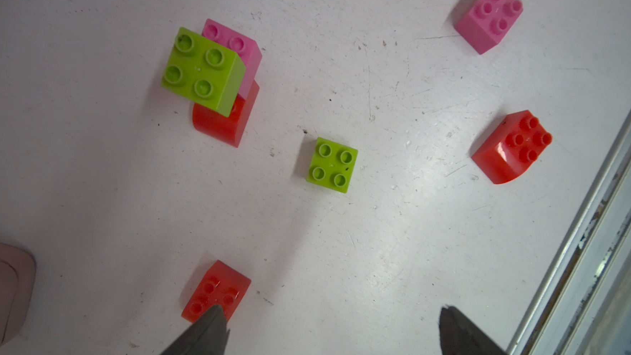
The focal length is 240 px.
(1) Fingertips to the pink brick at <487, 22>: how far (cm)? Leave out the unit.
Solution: 21.7
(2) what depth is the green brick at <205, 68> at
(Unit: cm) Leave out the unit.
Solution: 12.8
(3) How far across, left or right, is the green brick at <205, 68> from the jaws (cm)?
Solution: left by 6.6
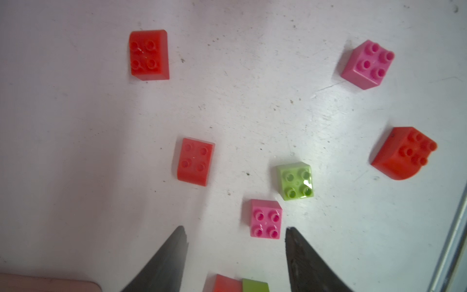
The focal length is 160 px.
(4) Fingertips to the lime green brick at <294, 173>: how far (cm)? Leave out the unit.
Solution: 9.9
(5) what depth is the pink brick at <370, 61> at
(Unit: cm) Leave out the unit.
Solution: 15.6
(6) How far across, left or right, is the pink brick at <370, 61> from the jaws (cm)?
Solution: right by 13.1
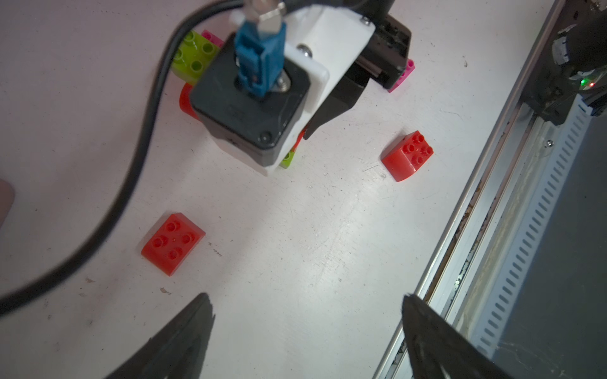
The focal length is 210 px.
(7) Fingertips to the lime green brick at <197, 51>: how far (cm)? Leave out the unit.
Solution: 18.1
